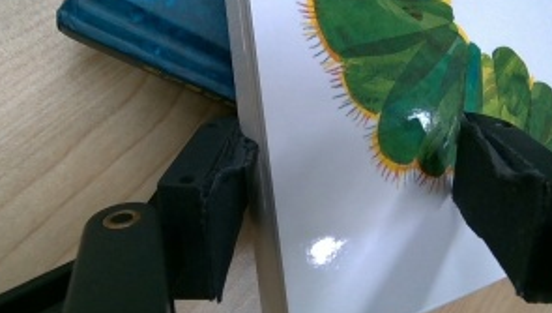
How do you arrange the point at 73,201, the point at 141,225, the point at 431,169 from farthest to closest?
the point at 73,201, the point at 431,169, the point at 141,225

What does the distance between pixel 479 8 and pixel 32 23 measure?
0.394 ft

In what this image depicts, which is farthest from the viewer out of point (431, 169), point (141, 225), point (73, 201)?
point (73, 201)

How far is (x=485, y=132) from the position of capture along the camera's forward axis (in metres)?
0.081

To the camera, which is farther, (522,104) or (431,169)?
(522,104)

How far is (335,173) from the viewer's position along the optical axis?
0.261 feet

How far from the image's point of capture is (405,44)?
0.324 feet

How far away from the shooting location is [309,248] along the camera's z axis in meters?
0.078

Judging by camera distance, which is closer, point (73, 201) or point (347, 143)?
point (347, 143)

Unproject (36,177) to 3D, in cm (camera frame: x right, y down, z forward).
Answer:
(-5.9, 0.5, 10.6)

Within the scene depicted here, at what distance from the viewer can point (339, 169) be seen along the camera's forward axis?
0.080 metres

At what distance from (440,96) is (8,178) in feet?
0.351

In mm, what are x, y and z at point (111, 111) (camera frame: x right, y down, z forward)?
(-44, -12, 112)

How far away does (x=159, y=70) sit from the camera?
0.091 metres

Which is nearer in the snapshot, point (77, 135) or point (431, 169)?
point (431, 169)

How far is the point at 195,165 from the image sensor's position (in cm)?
7.2

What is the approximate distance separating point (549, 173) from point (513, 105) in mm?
56

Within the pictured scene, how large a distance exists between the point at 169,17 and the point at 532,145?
0.080 meters

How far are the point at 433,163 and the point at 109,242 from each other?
6.7cm

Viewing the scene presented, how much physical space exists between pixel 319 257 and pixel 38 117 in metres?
0.078

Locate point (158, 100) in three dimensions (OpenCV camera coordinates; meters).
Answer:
(-0.033, -0.016, 0.117)

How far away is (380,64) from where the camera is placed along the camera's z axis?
0.095 m

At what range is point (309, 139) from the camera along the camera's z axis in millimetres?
77
